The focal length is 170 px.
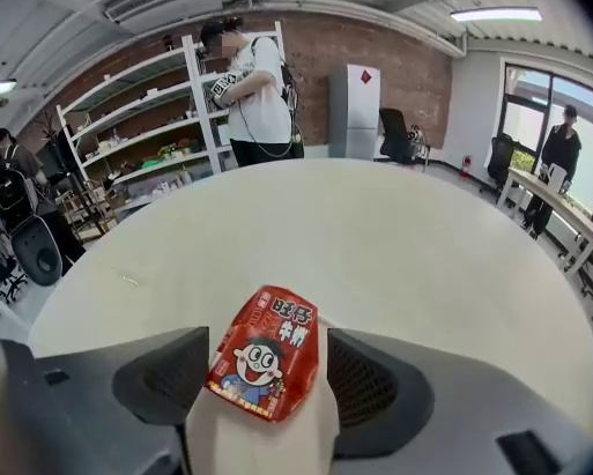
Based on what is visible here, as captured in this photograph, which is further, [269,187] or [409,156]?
[409,156]

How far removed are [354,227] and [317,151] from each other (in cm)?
310.7

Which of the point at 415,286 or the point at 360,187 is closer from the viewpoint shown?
the point at 415,286

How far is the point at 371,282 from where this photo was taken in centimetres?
18.7

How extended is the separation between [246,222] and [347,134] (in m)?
2.628

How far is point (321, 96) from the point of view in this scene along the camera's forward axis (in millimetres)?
2407

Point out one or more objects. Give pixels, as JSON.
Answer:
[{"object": "red snack packet", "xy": [266, 366]}]

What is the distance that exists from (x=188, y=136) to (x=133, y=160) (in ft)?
3.445

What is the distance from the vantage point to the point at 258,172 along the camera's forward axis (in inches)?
18.51

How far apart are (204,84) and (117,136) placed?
1390 millimetres

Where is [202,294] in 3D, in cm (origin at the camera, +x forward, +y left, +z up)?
(17.4, 10.4, -6.4)

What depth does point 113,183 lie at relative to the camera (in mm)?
1656

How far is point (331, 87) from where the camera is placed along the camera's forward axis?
2.263 m

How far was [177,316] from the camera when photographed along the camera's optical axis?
0.489 ft

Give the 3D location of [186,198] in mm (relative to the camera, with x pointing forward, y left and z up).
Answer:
(374, 266, 100)

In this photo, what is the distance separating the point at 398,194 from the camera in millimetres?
355

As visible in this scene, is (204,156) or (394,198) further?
(204,156)

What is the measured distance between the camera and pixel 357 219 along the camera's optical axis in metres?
0.283
